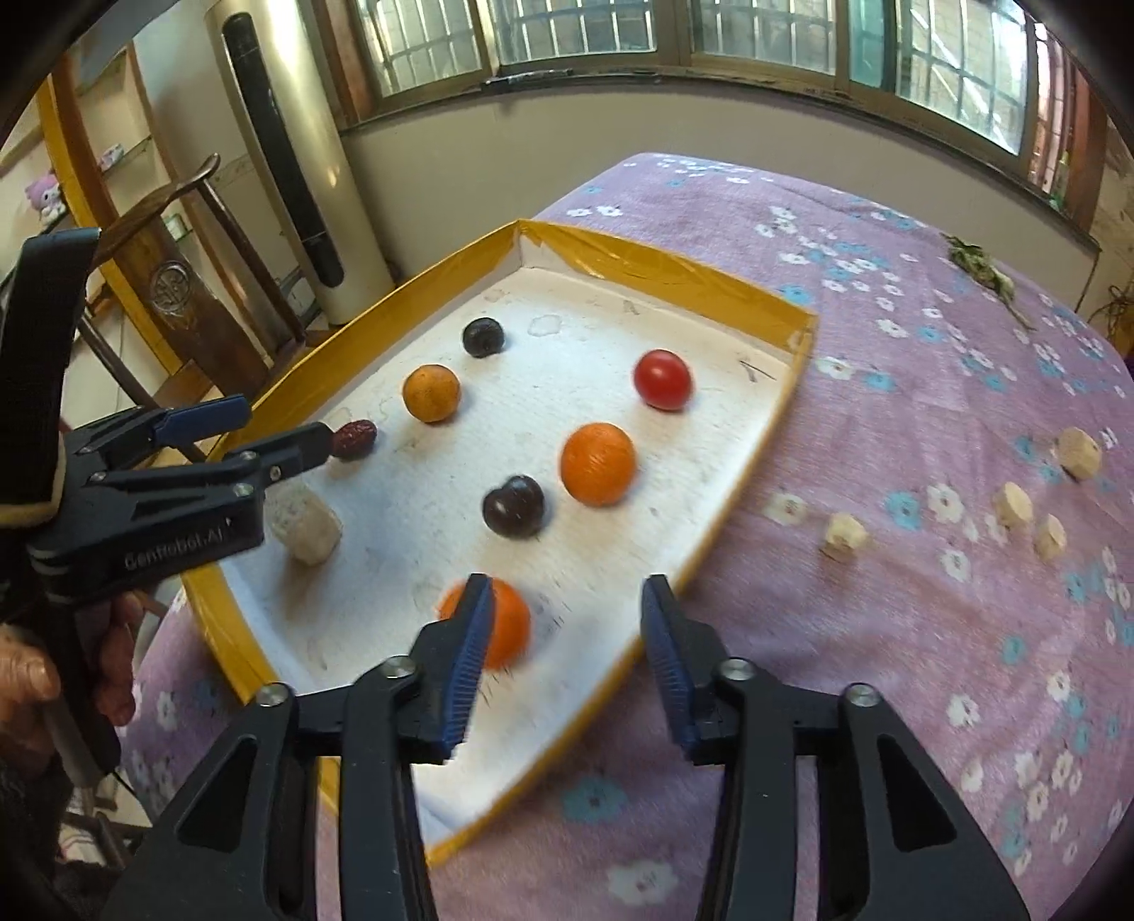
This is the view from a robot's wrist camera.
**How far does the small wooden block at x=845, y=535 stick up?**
roughly 1.7 cm

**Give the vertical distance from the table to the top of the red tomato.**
roughly 2.7 cm

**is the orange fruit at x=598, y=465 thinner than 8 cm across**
yes

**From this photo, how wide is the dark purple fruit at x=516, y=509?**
roughly 2.6 cm

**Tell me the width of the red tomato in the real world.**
roughly 3.1 cm

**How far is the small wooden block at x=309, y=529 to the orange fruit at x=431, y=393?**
roughly 9.2 cm

